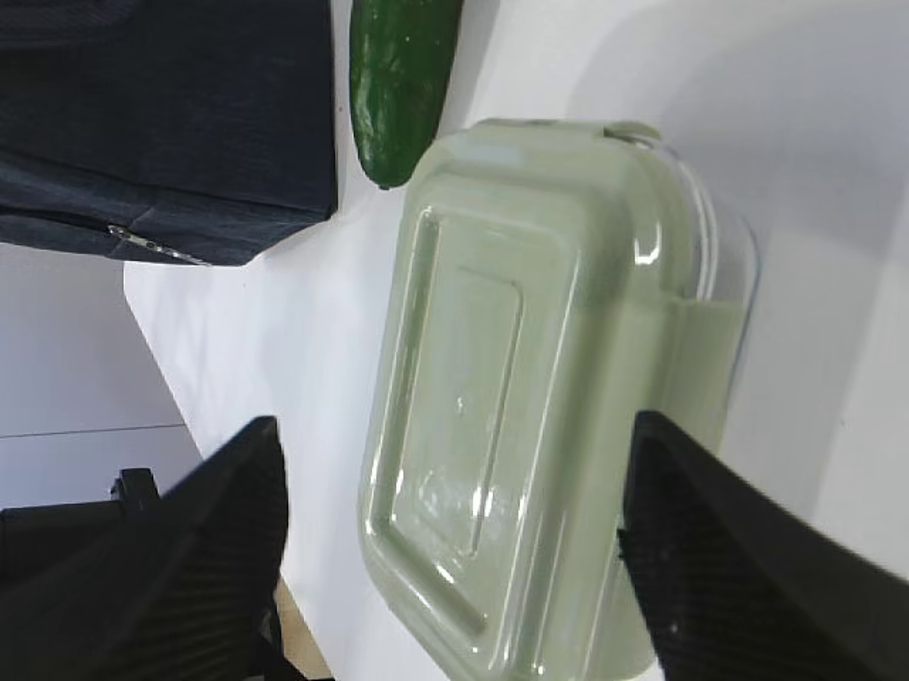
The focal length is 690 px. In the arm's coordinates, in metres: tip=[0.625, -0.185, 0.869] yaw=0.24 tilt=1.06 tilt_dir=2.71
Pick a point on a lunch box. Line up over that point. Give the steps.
Lunch box: pixel (526, 385)
Going straight down, the gripper lands at: (765, 445)
Error right in the picture ≈ -0.022 m
Error up in the picture ≈ 0.015 m
Picture right, in the arm's axes = (cos(yaw), sin(yaw)) = (cos(0.24), sin(0.24)) = (0.971, 0.238)
Picture up, in the arm's axes = (-sin(yaw), cos(yaw)) = (-0.238, 0.971)
Move = error right · picture right + error up · picture up = -0.022 · (0.971, 0.238) + 0.015 · (-0.238, 0.971) = (-0.025, 0.009) m
New position = tip + move = (0.625, -0.185) + (-0.025, 0.009) = (0.600, -0.176) m
Distance to move = √((-0.025)² + 0.009²) = 0.027 m
Lined up to begin with (within 0.02 m)? 0.027 ≥ 0.02, so no
